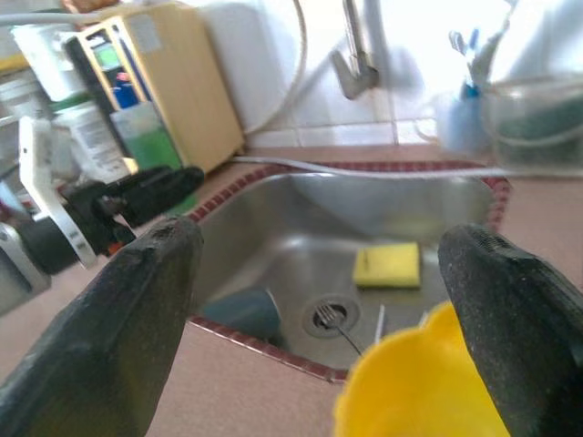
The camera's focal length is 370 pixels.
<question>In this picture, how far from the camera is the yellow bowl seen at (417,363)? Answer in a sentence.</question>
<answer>That's 163 mm.</answer>
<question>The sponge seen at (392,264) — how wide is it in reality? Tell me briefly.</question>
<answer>Looks like 95 mm.</answer>
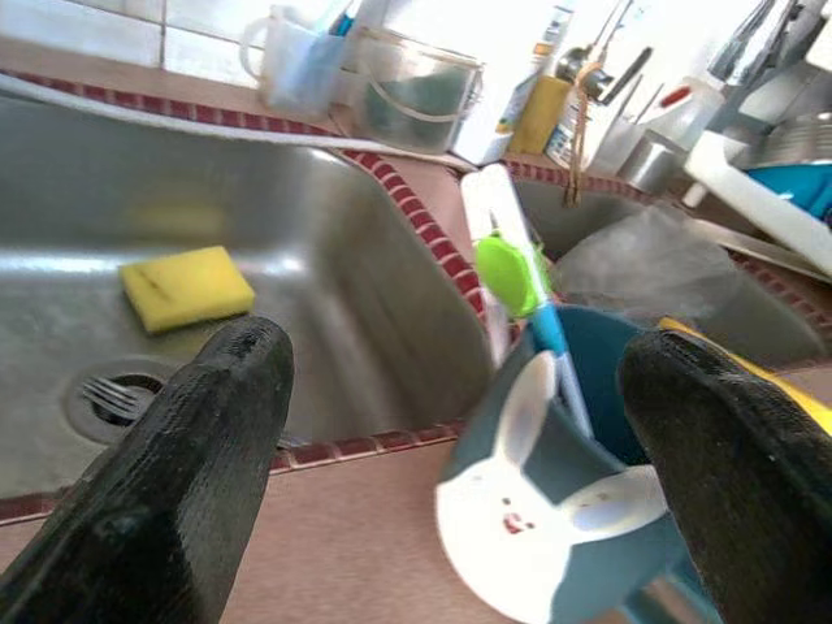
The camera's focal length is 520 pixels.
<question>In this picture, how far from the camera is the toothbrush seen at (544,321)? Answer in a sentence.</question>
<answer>That's 165 mm.</answer>
